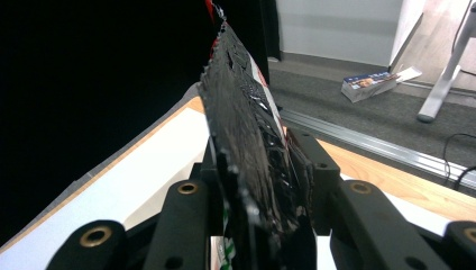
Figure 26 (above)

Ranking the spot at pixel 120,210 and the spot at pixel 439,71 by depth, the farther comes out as the spot at pixel 439,71.
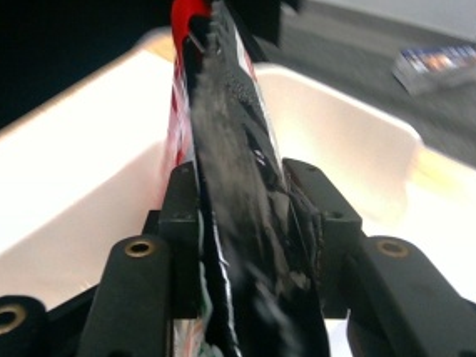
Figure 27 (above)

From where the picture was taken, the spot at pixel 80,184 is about 0.33 metres away.
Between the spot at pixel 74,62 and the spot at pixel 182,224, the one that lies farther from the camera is the spot at pixel 74,62.
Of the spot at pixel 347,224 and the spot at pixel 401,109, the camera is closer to the spot at pixel 347,224.
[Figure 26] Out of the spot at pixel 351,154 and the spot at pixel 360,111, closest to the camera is the spot at pixel 351,154.
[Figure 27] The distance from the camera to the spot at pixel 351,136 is 0.24 metres.
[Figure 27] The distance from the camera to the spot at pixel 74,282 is 0.23 metres.
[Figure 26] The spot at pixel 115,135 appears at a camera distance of 0.72 metres.
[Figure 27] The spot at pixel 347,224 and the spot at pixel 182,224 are 0.03 metres apart.
